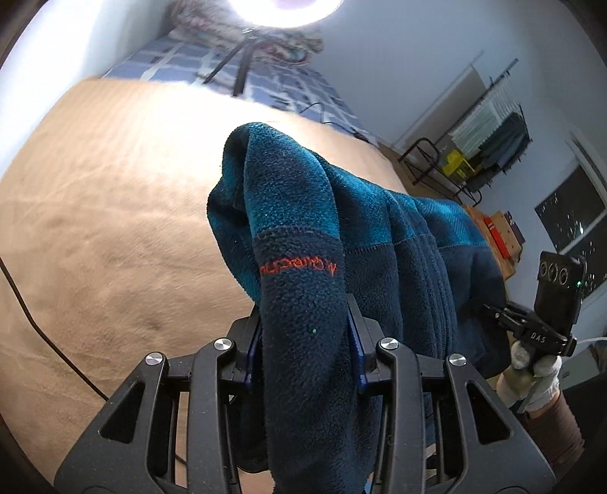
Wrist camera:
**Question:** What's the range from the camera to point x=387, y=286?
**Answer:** 13.1 centimeters

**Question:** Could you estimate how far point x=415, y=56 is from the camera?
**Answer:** 130.8 centimeters

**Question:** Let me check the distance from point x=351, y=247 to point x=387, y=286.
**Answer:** 3.3 centimeters

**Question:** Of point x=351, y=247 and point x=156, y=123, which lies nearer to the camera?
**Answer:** point x=351, y=247

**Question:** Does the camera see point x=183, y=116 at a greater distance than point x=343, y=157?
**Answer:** no

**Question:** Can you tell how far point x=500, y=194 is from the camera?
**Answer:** 232.0 centimeters

